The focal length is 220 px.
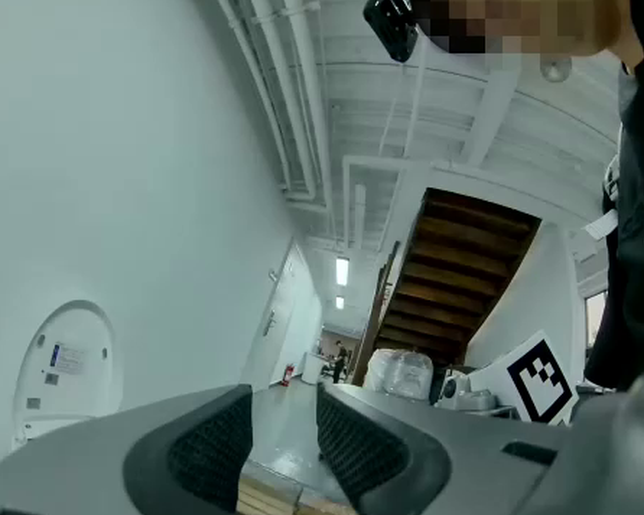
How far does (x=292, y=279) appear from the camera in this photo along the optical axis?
115.37 inches

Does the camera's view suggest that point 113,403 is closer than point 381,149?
Yes

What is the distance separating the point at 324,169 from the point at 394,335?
2.29 m

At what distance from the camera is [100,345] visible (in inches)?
21.34

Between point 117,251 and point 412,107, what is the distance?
202.3cm

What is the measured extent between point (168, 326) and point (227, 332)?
2.194ft

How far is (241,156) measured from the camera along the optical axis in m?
1.42

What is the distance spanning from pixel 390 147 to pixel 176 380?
2.42m

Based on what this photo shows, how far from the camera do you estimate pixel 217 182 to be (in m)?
1.23

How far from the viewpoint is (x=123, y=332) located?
719mm

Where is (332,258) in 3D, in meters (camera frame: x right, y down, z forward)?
(0.166, 0.020, 3.360)

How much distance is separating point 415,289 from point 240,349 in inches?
78.50

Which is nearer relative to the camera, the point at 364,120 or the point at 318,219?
the point at 364,120

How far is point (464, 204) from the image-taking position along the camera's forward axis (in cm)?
195.4

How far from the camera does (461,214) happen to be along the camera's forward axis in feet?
6.57

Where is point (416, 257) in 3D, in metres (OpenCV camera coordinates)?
(1.003, -0.011, 2.298)

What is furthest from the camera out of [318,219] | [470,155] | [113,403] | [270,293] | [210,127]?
[318,219]

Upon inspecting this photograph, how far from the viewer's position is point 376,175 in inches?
79.73

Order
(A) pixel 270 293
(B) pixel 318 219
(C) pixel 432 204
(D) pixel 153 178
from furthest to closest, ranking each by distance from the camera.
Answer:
(B) pixel 318 219, (A) pixel 270 293, (C) pixel 432 204, (D) pixel 153 178

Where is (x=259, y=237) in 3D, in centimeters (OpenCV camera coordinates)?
(-54.9, -18.6, 187.6)

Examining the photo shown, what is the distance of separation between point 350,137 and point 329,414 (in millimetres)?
2085

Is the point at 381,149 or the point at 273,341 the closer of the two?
the point at 381,149

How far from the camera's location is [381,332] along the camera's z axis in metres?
2.90
